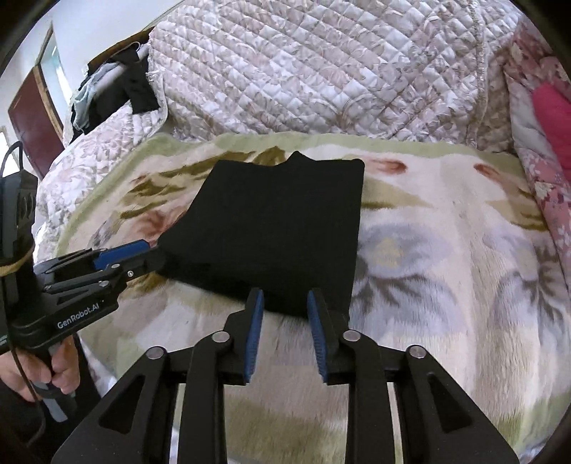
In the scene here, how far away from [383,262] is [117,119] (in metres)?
0.668

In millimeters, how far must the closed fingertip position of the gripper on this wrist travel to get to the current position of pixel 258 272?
43

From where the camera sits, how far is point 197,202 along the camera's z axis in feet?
0.831

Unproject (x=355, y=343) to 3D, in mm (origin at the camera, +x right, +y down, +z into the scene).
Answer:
(27, 39, 72)

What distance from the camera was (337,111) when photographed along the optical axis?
361 millimetres

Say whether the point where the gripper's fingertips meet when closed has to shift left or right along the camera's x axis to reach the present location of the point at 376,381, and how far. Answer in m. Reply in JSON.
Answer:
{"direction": "right", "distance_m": 0.027}

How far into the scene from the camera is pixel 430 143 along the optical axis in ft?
1.005

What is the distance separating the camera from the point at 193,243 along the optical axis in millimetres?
201

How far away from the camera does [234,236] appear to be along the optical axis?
0.206m

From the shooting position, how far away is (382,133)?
36.8cm

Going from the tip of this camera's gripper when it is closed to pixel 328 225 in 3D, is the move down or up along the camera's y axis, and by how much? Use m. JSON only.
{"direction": "up", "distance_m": 0.049}

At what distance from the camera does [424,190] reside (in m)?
0.237

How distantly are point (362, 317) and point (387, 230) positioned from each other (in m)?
0.097

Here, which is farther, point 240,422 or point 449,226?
point 449,226

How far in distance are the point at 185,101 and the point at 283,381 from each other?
60.0cm

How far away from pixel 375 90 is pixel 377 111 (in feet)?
0.144

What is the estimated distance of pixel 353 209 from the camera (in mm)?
198

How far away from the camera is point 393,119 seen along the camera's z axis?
33.7 cm

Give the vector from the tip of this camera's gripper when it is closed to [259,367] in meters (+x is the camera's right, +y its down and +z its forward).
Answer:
(-0.019, 0.061, 0.017)

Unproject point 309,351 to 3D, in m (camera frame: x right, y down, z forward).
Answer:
(0.019, 0.084, 0.149)

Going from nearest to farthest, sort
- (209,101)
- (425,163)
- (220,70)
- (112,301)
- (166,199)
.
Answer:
(112,301), (425,163), (166,199), (220,70), (209,101)

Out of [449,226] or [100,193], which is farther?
[100,193]

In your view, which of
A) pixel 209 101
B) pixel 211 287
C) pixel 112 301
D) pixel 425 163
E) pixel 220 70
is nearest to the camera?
pixel 112 301

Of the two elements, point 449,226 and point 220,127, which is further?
point 220,127

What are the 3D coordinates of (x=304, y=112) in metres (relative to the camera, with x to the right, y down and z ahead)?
(0.041, -0.255, 0.388)

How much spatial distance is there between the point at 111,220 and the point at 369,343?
421mm

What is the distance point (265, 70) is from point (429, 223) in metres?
0.425
